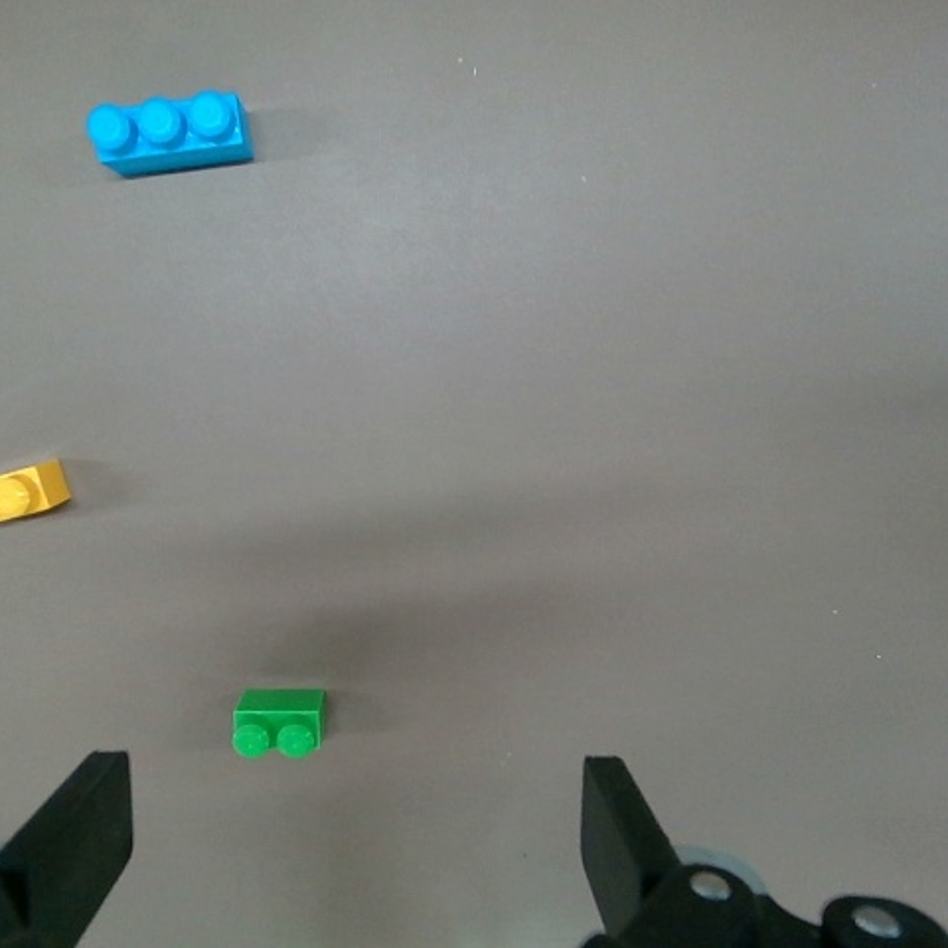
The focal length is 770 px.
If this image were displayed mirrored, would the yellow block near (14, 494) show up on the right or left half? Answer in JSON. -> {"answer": "right"}
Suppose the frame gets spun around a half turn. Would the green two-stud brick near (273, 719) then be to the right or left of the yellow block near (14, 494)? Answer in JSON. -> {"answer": "left"}
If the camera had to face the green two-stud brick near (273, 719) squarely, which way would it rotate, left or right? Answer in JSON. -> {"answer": "left"}
